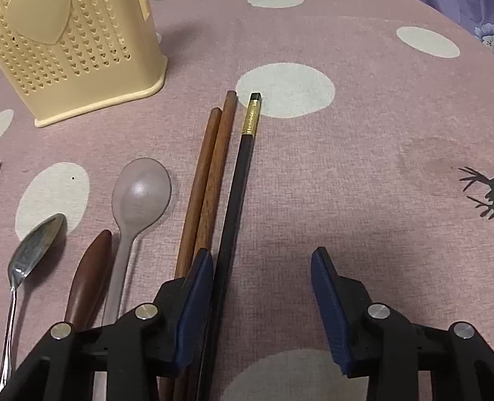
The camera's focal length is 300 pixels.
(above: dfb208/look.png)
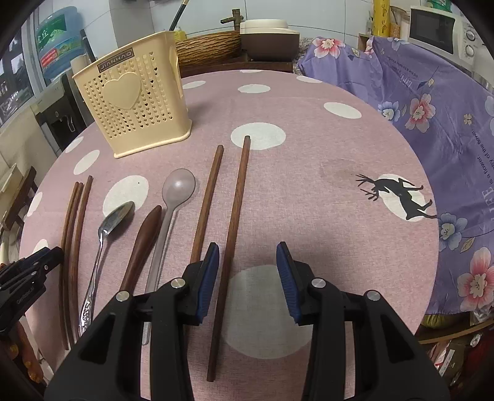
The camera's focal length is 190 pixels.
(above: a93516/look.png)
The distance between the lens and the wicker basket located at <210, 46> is 59.0 cm.
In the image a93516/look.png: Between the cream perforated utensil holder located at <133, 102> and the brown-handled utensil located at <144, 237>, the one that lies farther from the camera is the cream perforated utensil holder.
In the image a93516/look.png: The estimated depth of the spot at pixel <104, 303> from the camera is 11.3 cm.
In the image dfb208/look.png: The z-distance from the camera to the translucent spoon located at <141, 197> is 14.7 cm.
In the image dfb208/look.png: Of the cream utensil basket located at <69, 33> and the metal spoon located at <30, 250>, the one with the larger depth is the cream utensil basket.
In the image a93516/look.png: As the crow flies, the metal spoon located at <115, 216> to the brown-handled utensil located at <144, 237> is 5.1 cm.
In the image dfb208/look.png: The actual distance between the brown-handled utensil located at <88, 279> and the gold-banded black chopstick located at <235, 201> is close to 8.5 cm.
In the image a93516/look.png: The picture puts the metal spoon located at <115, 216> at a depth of 15.9 cm.
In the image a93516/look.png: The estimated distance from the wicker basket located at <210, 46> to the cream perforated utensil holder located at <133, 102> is 65.2 cm.
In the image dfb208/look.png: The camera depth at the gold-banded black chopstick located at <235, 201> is 15.1 cm.
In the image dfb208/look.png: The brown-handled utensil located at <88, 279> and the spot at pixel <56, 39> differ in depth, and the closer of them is the brown-handled utensil located at <88, 279>.
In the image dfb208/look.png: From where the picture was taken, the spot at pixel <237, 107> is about 19.7 cm away.
